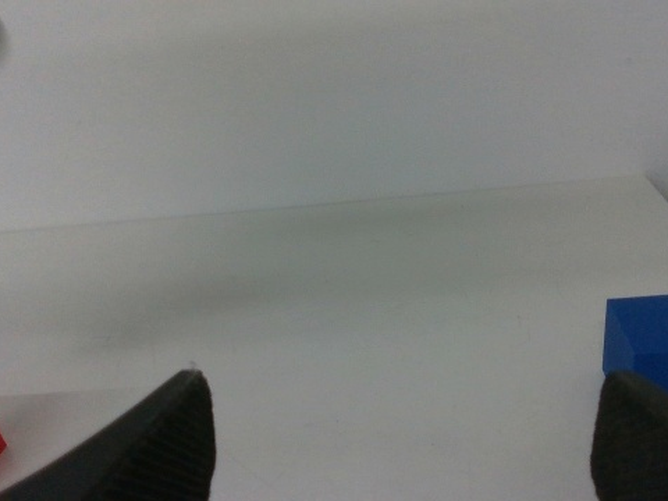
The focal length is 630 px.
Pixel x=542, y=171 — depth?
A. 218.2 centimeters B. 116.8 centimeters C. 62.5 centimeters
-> C
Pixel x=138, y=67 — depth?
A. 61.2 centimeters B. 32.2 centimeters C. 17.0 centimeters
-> A
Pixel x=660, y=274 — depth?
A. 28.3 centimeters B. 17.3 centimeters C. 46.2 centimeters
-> C
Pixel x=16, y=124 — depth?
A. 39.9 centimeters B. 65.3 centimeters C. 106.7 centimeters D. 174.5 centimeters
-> B
